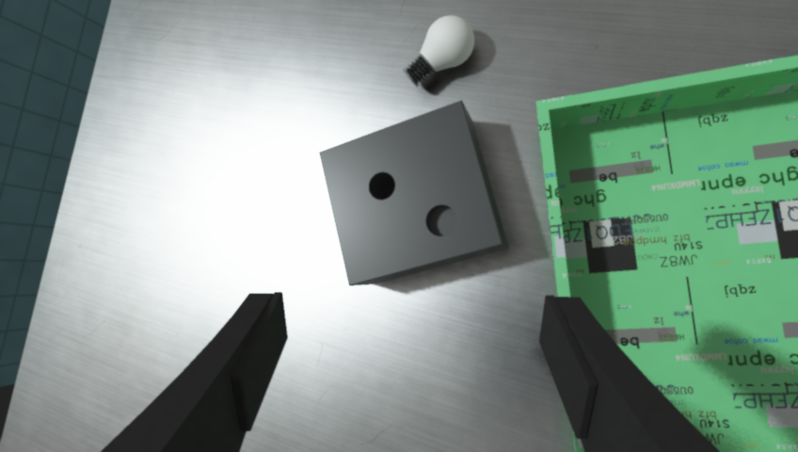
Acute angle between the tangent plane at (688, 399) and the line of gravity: 90°
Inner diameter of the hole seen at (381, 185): 1.3 centimeters
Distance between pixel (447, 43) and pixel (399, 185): 7.2 centimeters
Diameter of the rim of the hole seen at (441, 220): 1.4 centimeters
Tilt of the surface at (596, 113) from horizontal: 90°
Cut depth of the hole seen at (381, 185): 2.3 centimeters
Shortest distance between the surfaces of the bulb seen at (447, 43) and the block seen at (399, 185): 2.3 centimeters
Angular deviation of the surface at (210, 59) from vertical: 90°
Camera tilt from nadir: 18°
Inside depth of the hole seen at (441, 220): 0.7 centimeters
